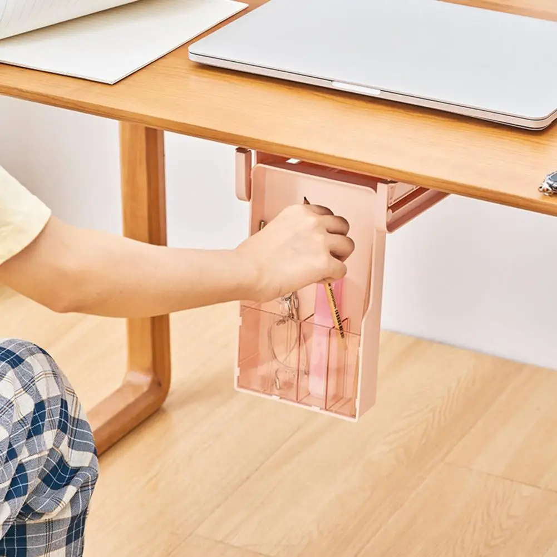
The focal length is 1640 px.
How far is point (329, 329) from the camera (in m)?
1.67
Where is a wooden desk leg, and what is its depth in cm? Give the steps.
Pixel: (148, 330)
Endpoints: (130, 430), (148, 129)
Span in the image = sqrt((148 - 130)**2 + (430 - 129)**2) = 302 px
Actual span ~ 39.0 cm
Depth = focal length * actual span / span in the image = 1640 * 39.0 / 302 = 211.8 cm
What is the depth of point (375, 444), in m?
2.13
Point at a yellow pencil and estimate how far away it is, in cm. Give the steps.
Pixel: (331, 300)
Endpoints: (305, 196), (345, 341)
Span in the image = sqrt((345 - 305)**2 + (341 - 196)**2) = 150 px
Actual span ~ 15.0 cm
Depth = focal length * actual span / span in the image = 1640 * 15.0 / 150 = 164.0 cm
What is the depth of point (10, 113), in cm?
253.5
